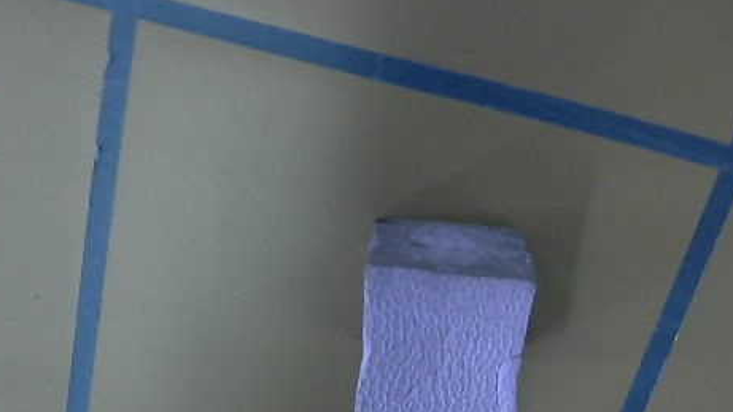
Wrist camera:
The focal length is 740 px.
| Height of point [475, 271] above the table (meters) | 0.06 |
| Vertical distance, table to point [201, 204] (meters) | 0.00 |
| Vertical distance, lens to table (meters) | 0.29 |
